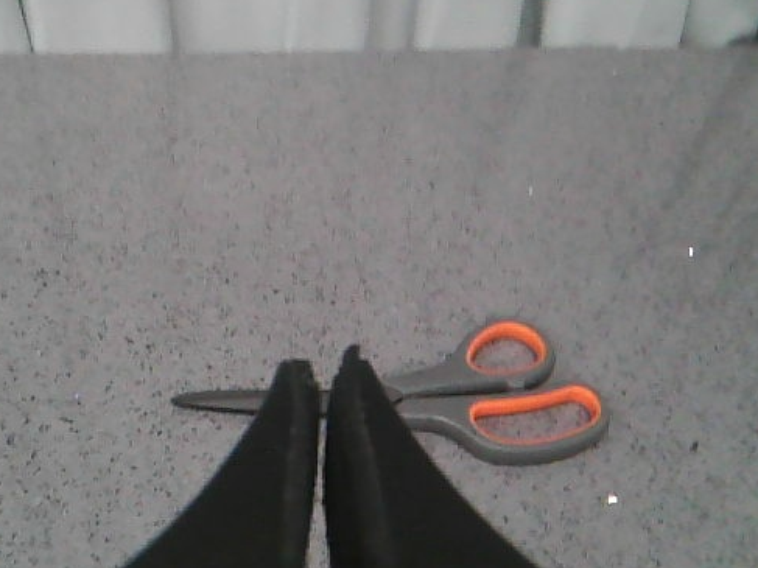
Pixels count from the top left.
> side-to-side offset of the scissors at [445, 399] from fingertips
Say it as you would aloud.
right by six centimetres
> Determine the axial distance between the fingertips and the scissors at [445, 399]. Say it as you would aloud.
twenty-one centimetres
